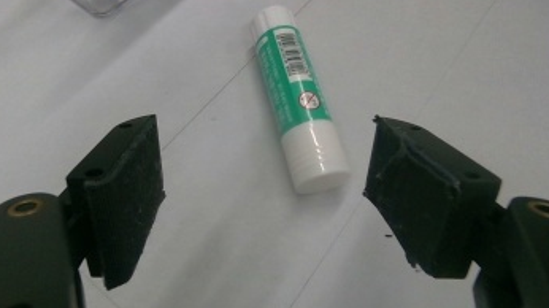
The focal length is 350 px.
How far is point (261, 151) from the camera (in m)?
0.173
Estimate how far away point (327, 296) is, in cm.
14.7
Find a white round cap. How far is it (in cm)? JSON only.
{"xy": [318, 167], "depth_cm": 14.5}
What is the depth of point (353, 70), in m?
0.193
